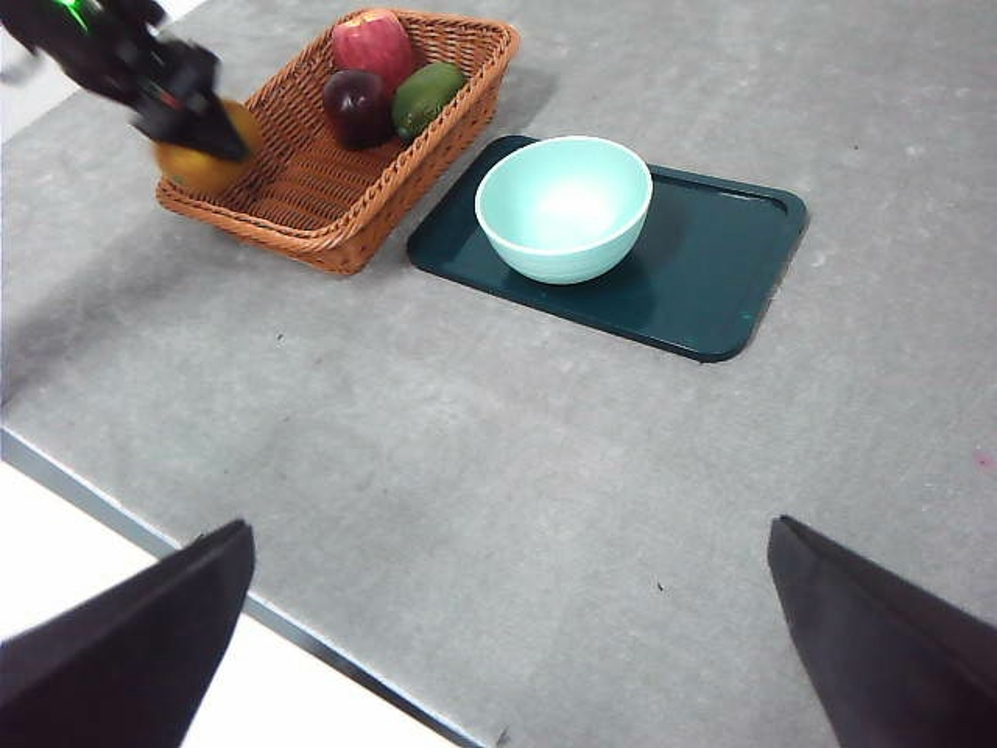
**Question:** how much left or right till im lined up with the bowl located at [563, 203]
I need it in centimeters. Count right as positive.
**Answer:** 3.9

**Question:** how far ahead of the gripper tips is the bowl along its axis
I need it in centimeters.
**Answer:** 43.0

